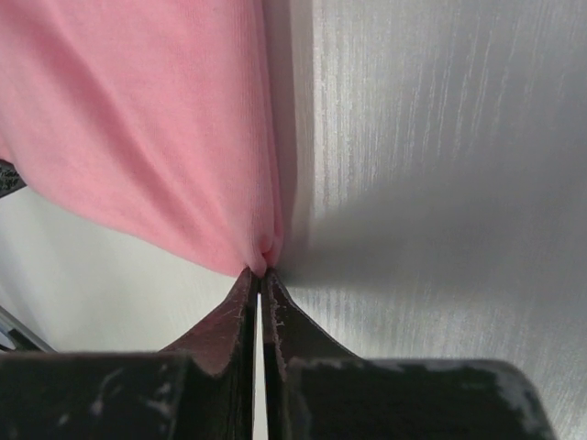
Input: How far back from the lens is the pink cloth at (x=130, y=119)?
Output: About 5.8 in from the camera.
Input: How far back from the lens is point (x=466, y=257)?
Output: About 4.0 in from the camera.
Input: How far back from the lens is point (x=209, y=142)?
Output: About 5.0 in from the camera.
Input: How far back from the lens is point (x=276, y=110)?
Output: About 4.5 in from the camera.
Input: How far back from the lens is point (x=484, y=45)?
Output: About 3.1 in from the camera.
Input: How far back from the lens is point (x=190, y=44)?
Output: About 4.4 in from the camera.
